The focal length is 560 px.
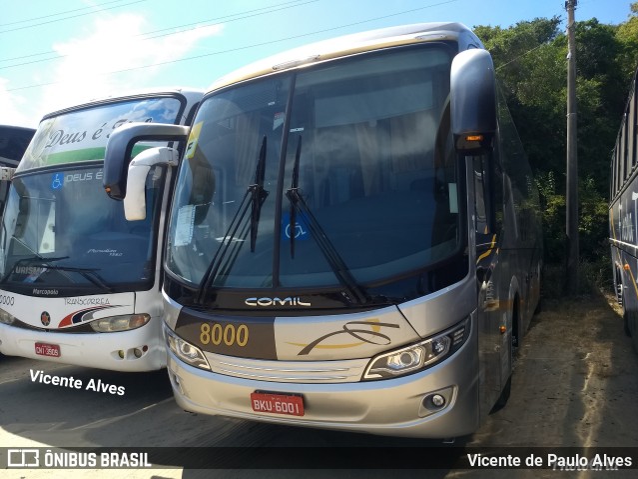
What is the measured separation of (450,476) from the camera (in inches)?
154

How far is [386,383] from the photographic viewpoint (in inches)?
132

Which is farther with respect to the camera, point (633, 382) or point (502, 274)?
point (633, 382)

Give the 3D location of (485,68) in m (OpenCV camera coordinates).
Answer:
(0.97, -1.00, 3.28)

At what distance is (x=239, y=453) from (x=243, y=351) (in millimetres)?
1211

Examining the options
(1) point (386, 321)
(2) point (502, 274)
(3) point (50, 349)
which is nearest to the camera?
(1) point (386, 321)

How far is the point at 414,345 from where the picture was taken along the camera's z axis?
10.9 feet

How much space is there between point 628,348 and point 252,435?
18.2 ft

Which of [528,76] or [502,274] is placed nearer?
[502,274]

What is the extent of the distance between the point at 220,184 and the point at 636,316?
4746 mm

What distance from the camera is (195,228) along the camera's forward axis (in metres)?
4.29

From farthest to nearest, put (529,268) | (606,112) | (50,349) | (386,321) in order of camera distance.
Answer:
(606,112) → (529,268) → (50,349) → (386,321)

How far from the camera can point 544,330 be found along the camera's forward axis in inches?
368

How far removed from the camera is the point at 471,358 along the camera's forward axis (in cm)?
351

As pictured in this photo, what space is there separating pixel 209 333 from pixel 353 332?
1.08 metres

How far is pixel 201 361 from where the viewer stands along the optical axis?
393cm

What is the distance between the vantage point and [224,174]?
13.9ft

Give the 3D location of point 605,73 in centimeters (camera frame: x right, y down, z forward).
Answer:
(1338, -774, 2622)

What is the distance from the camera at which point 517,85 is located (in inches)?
958

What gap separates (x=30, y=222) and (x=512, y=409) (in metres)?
5.57

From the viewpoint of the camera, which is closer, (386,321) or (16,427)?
(386,321)

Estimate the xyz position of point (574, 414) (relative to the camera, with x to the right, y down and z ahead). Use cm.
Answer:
(234, 160, 515)

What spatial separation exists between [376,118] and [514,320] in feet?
9.23
